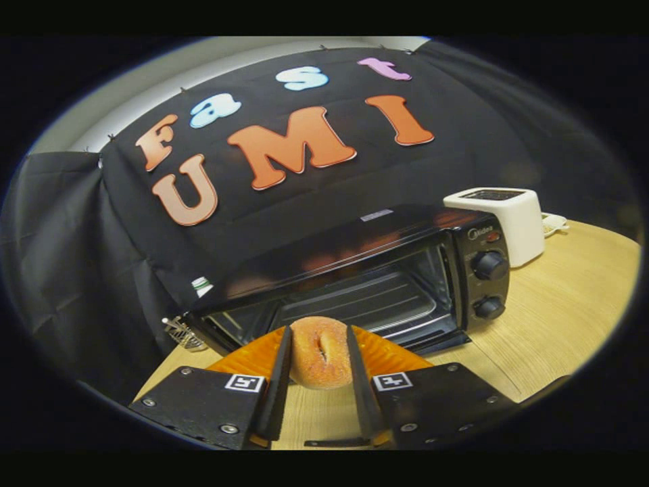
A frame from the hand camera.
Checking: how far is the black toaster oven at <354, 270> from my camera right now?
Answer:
roughly 6.6 inches
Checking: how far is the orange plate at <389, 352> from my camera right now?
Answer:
roughly 3.9 inches
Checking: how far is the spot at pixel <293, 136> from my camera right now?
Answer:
roughly 28.1 inches
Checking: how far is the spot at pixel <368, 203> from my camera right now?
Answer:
roughly 29.7 inches
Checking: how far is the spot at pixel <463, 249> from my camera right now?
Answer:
roughly 6.1 inches
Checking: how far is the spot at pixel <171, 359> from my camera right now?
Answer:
roughly 15.7 inches
